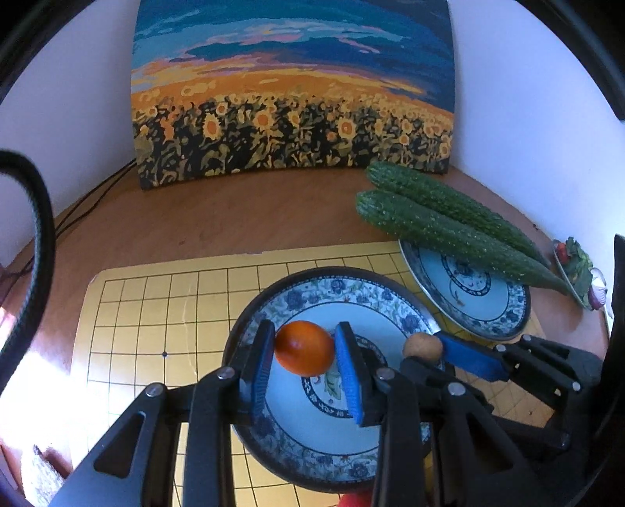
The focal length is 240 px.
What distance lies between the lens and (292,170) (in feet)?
0.961

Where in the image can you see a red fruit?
(354, 499)

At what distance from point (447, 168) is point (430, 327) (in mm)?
345

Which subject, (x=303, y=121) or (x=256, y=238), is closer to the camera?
(x=256, y=238)

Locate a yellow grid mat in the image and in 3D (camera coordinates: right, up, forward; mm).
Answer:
(156, 312), at (-107, -34, 151)

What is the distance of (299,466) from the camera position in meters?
0.093

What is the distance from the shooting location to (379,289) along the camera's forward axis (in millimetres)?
170

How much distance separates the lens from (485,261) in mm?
166

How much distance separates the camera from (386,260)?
0.670 feet

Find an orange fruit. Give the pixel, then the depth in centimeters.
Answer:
(304, 348), 11.6 centimeters

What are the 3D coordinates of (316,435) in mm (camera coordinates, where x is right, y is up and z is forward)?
(8, -96, 110)

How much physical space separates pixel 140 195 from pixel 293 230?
0.203 m

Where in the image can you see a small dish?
(578, 269)

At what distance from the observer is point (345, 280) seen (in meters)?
0.172

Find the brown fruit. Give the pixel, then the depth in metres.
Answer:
(422, 346), 0.120 metres

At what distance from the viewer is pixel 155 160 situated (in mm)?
232

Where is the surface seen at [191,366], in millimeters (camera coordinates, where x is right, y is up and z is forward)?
(-71, -64, 131)

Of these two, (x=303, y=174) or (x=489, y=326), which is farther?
(x=303, y=174)

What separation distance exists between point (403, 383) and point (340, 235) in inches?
6.59

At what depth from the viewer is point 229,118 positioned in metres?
0.235

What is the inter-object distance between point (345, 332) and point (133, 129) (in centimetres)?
31.3

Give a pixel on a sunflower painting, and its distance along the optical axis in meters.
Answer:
(293,117), 0.255 meters

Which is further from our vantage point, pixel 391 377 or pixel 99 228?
pixel 99 228
